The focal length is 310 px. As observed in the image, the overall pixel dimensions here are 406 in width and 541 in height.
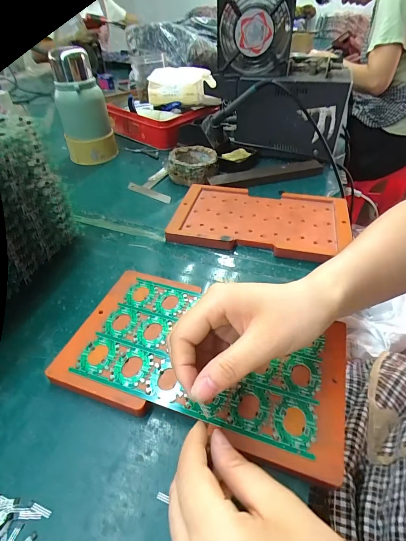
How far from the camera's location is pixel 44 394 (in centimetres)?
26.2

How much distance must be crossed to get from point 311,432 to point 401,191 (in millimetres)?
1536

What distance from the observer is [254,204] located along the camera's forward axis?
459 mm

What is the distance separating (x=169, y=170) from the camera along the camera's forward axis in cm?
52.5

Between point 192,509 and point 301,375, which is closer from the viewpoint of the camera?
point 192,509

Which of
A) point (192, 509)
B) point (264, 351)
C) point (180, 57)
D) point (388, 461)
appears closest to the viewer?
point (192, 509)

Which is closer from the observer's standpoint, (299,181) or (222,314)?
(222,314)

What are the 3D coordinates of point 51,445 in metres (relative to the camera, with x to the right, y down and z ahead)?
(-0.114, 0.132, 0.231)

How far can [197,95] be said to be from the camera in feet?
2.000

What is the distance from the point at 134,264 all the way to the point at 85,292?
0.216 ft

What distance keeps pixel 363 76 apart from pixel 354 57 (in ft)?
1.257

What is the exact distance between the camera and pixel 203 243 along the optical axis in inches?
15.78

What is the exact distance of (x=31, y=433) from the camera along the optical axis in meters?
0.237

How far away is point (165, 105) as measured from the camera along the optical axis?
26.13 inches

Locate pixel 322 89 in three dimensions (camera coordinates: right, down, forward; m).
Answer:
(0.196, -0.298, 0.503)

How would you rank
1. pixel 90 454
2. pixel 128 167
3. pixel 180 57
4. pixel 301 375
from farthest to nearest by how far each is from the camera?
pixel 180 57 → pixel 128 167 → pixel 301 375 → pixel 90 454

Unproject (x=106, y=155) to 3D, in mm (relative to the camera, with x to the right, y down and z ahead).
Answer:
(-183, -219, 583)

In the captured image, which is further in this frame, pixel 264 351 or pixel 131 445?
pixel 131 445

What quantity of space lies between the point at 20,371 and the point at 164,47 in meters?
0.848

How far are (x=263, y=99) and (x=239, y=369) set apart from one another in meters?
0.477

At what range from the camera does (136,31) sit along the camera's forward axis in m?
0.792

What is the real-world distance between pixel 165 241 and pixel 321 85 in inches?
14.52

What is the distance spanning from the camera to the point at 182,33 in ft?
2.465
